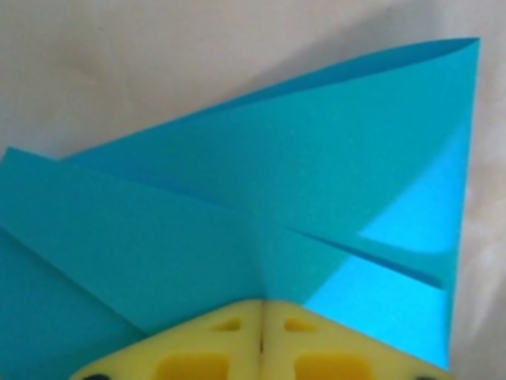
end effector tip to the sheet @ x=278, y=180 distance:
1.2 in
